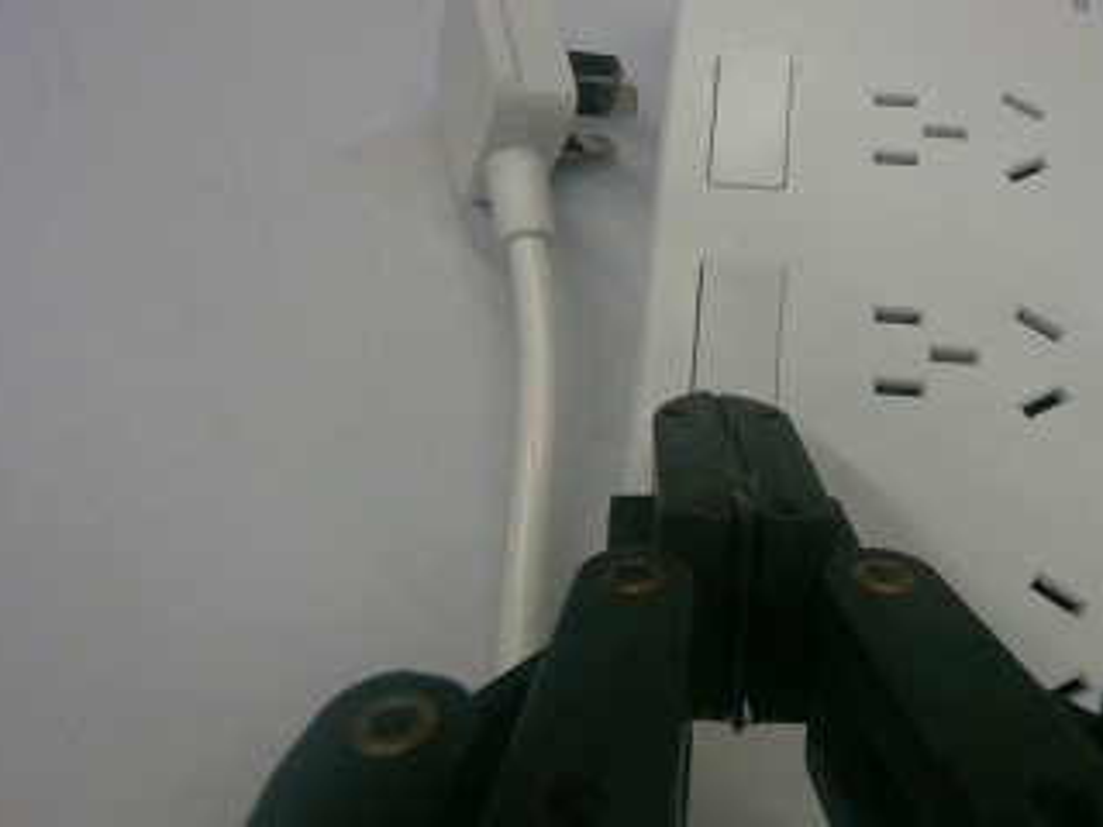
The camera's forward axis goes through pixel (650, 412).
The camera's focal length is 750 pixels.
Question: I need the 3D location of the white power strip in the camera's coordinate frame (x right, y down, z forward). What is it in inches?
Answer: (1.7, -1.0, 5.0)

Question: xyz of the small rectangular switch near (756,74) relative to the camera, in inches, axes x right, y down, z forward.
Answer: (0.8, -2.5, 5.5)

